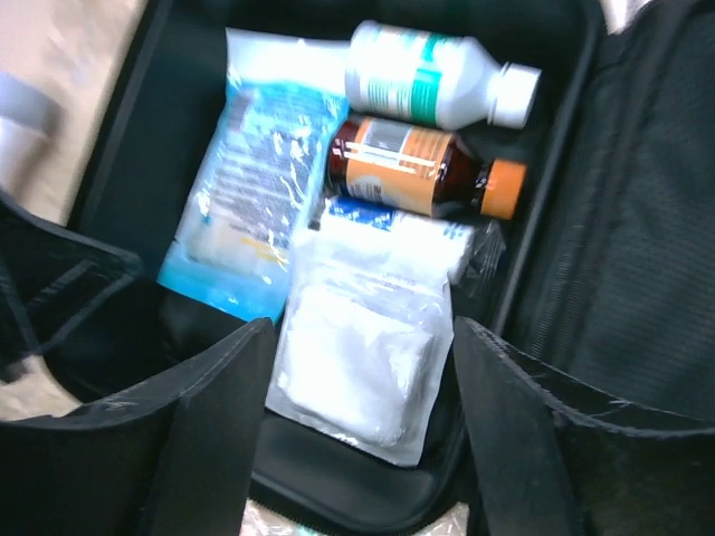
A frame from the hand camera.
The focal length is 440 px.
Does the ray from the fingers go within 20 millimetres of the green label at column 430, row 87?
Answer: no
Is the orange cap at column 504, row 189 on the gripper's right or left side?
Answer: right
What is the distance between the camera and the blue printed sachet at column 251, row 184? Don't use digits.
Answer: two hundred seventy-one millimetres
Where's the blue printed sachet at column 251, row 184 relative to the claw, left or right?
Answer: left
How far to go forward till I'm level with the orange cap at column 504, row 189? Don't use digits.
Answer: ninety-two millimetres
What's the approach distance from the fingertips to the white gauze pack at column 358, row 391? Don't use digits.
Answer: twenty millimetres
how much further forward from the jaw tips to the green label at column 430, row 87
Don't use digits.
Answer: one hundred thirty-eight millimetres
